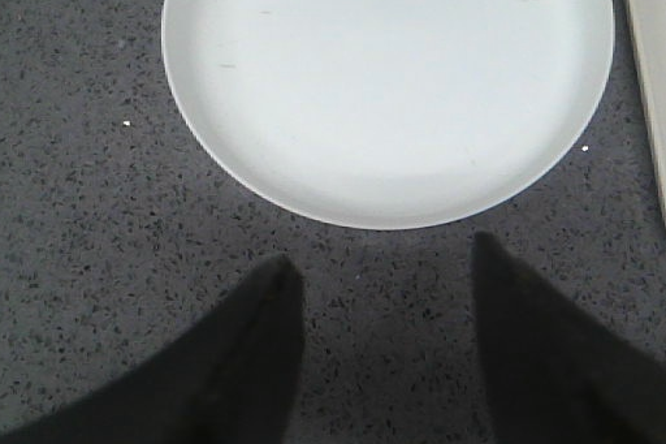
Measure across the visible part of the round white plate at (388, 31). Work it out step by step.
True size ≈ 18.2 cm
Edges: (163, 46), (612, 46)
Size in pixels = 612 − 163 = 449 px
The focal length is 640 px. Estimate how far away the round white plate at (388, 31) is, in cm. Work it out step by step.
Distance from the camera = focal length × true size ÷ size in pixels = 640 × 18.2 ÷ 449 = 25.9 cm
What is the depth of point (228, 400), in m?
0.078
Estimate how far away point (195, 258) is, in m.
0.250
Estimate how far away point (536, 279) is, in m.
0.104
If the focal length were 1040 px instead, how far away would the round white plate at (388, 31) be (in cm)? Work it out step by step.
Distance from the camera = focal length × true size ÷ size in pixels = 1040 × 18.2 ÷ 449 = 42.2 cm
